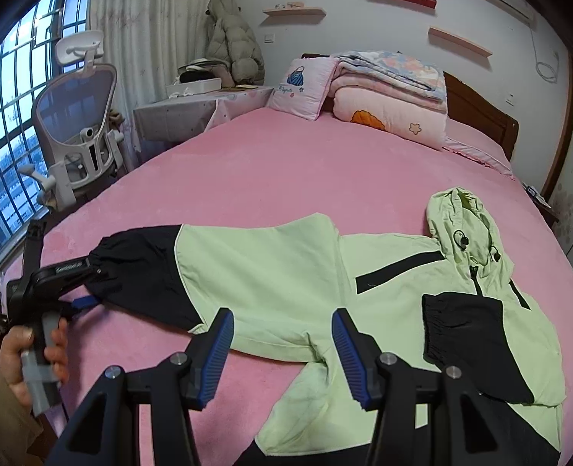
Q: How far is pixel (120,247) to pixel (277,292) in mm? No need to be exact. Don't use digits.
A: Two hundred sixty-six millimetres.
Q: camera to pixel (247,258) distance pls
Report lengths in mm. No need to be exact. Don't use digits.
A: Three hundred twenty millimetres.
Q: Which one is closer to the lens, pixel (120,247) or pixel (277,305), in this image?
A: Pixel (277,305).
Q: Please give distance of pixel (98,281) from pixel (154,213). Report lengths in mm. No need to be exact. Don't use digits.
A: Two hundred four millimetres.
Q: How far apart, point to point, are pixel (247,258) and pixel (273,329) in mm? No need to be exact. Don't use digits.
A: One hundred nineteen millimetres.
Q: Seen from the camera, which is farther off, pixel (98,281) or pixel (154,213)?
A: Pixel (154,213).
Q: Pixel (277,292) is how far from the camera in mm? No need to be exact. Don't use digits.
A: Two hundred seventy-six millimetres.
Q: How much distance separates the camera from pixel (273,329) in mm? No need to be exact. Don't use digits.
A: Two hundred thirty millimetres.
